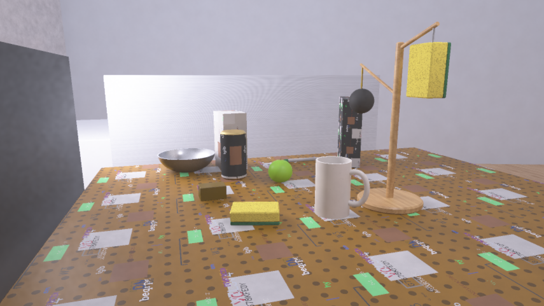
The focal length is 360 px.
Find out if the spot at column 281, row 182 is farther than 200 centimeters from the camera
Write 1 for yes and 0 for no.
0
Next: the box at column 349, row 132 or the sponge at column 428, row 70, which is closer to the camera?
The sponge
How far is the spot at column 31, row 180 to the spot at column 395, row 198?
70.3 centimeters
